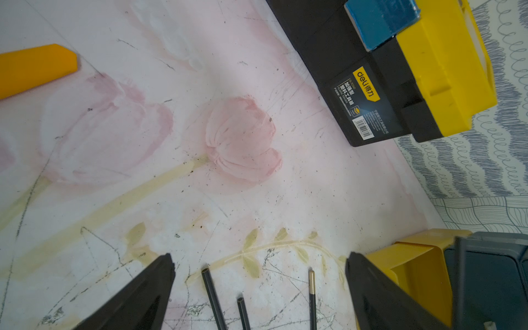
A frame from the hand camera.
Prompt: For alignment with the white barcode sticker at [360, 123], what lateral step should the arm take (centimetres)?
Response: With respect to the gripper tips, the lateral displacement of the white barcode sticker at [360, 123] is 17.3 centimetres to the right.

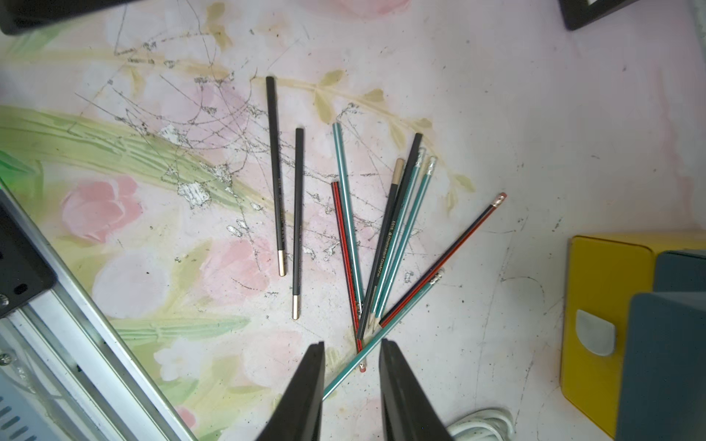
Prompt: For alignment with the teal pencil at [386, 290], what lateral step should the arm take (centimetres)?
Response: With respect to the gripper tips, the lateral displacement of the teal pencil at [386, 290] is 3.7 centimetres to the right.

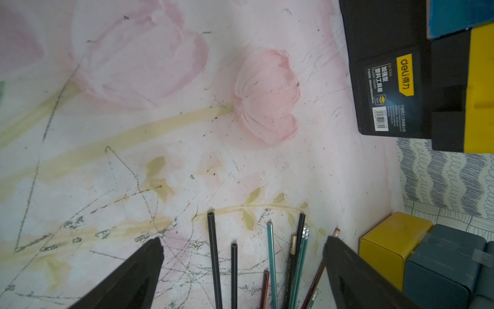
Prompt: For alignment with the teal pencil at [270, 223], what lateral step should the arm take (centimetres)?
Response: With respect to the gripper tips, the lateral displacement of the teal pencil at [270, 223] is 3.5 centimetres to the right.

